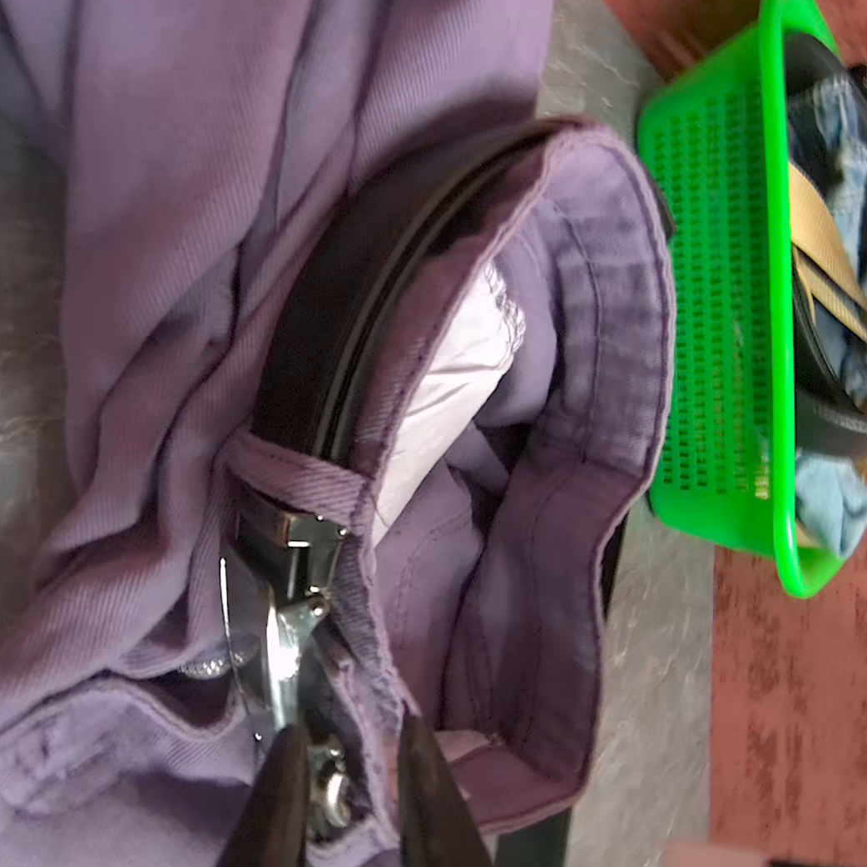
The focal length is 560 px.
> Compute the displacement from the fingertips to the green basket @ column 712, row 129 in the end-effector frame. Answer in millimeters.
Right 239 millimeters, up 88 millimeters, forward 355 millimeters
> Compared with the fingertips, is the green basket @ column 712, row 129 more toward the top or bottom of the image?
Top
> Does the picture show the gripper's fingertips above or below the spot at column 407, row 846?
Above
